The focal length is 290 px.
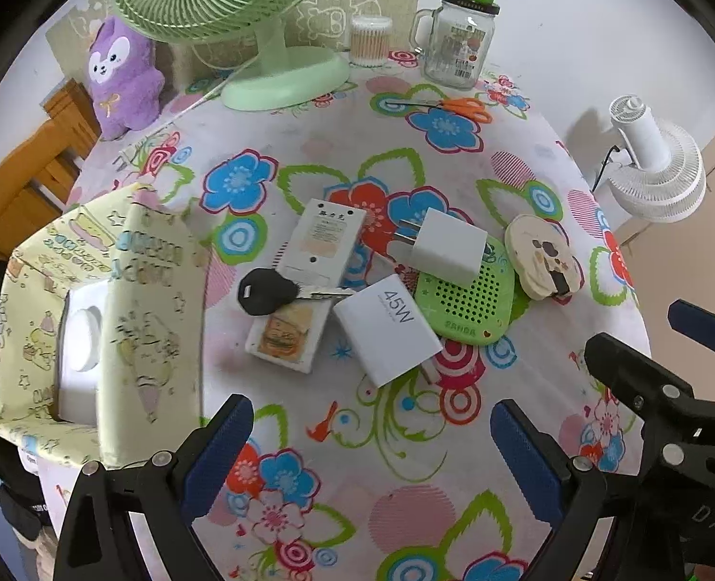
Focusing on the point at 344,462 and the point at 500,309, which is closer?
the point at 344,462

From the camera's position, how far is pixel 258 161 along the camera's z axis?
0.833ft

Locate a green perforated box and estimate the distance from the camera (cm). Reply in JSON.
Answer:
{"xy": [467, 301], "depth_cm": 19.6}

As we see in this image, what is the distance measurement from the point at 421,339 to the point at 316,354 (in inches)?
2.77

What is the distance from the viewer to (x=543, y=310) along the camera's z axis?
0.201 m

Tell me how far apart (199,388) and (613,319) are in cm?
35.9

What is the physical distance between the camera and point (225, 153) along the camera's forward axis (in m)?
0.261

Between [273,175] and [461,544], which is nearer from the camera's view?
[461,544]

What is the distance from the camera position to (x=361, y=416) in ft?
0.574

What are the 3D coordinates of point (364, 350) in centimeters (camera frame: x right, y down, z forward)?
(0.4, 3.4, 16.7)

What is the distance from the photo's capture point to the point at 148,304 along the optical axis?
12.7 centimetres

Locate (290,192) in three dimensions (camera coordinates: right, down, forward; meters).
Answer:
(-0.058, -0.084, 0.238)

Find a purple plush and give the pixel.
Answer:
(124, 87)

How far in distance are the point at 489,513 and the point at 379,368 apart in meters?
0.138

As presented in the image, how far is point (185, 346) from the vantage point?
0.163 meters

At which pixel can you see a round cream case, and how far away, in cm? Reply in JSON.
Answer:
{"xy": [541, 258], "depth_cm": 20.3}

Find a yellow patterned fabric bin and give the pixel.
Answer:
[95,311]

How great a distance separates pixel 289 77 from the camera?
288 millimetres

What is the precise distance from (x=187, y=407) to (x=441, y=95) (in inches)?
16.41

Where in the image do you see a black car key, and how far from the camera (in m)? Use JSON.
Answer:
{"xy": [267, 292], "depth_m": 0.177}

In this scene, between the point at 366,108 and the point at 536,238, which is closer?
the point at 536,238

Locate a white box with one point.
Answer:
(81, 349)

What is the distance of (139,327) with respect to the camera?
0.386 feet
